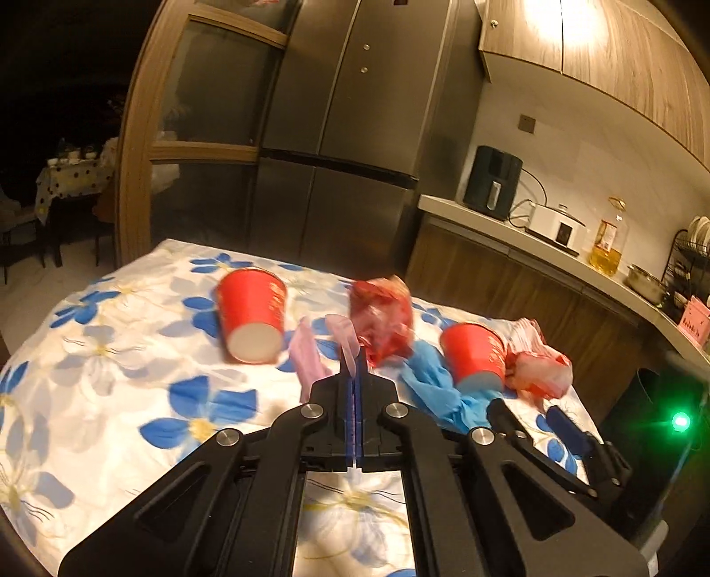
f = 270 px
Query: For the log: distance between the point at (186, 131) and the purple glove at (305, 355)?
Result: 1117 millimetres
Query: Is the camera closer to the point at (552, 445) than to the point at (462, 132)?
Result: yep
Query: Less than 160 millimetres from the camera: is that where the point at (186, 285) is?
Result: nope
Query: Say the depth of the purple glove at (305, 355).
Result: 153 millimetres
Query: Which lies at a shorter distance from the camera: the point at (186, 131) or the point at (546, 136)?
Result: the point at (186, 131)
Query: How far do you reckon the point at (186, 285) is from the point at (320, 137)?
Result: 775 millimetres
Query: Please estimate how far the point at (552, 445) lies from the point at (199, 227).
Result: 1330 millimetres
